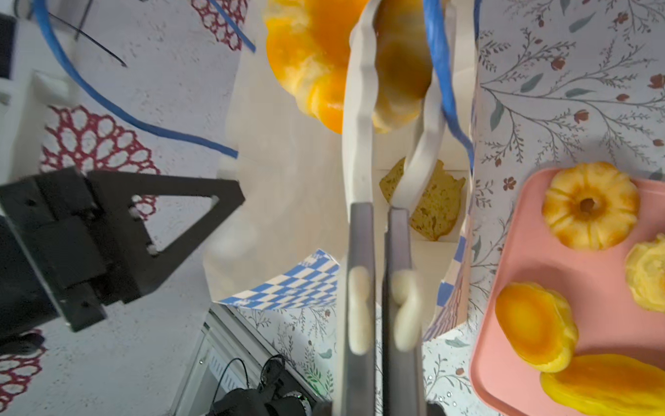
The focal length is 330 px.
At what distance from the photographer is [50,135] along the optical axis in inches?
19.52

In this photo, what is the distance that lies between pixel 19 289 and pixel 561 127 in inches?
18.83

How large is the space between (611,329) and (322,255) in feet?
1.03

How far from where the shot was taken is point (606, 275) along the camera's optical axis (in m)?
0.30

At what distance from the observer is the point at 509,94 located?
0.42 metres

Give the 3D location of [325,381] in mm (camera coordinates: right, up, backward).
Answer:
(-8, -253, -505)

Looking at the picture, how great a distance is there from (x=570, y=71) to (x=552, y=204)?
0.18 meters

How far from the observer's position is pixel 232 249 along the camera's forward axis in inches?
9.36

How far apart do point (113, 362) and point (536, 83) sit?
0.80 metres

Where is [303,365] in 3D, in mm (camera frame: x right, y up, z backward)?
(-44, -243, -539)

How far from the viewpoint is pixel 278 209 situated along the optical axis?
0.863ft

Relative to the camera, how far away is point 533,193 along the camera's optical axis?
36.9 centimetres

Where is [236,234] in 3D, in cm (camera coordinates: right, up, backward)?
(-6.5, -1.8, -24.4)

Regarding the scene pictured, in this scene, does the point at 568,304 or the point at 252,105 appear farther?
the point at 568,304

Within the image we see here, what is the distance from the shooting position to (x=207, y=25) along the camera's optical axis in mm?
573

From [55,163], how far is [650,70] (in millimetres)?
741

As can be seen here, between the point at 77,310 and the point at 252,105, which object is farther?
the point at 252,105

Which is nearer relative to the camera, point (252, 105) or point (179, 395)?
point (252, 105)

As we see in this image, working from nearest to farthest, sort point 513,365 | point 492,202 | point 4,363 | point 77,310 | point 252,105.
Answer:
point 77,310 < point 252,105 < point 513,365 < point 492,202 < point 4,363

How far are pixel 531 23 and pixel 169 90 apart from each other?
1.753 feet

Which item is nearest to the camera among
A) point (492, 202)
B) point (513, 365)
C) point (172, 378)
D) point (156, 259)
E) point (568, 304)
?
point (156, 259)

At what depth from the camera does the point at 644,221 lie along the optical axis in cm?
29.4

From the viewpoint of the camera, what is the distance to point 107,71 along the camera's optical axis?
51.2cm
